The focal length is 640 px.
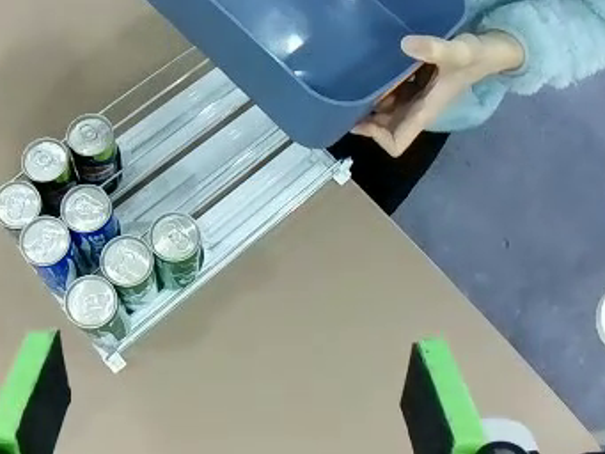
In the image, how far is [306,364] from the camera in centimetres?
73.3

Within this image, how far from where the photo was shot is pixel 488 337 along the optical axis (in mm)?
777

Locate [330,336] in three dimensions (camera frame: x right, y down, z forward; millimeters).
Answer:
(35, 129, 748)

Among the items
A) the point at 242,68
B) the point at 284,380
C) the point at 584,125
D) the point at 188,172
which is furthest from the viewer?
the point at 584,125

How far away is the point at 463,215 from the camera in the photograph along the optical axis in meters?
1.862

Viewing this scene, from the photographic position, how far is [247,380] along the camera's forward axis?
2.352 ft

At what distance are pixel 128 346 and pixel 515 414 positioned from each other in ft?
1.568

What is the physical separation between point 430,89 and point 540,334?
1.466 metres

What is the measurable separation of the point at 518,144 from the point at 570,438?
1.372 meters

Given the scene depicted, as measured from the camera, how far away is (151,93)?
81.3 centimetres

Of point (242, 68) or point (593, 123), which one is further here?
point (593, 123)

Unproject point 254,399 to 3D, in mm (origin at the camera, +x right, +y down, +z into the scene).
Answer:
(-51, 198, 710)

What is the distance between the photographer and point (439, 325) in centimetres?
77.2

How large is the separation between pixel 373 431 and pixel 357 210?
0.274 metres

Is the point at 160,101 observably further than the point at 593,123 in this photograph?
No

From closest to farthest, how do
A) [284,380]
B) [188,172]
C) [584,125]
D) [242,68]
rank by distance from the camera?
[242,68]
[284,380]
[188,172]
[584,125]

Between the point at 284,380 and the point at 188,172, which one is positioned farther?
the point at 188,172

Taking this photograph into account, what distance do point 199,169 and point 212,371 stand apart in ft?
0.819

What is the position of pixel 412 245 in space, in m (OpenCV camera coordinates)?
(0.139, 0.025, 0.800)

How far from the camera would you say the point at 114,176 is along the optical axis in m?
0.701

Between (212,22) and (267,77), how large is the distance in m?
0.068

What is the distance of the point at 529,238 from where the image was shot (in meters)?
1.877

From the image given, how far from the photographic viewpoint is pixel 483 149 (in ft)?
6.365
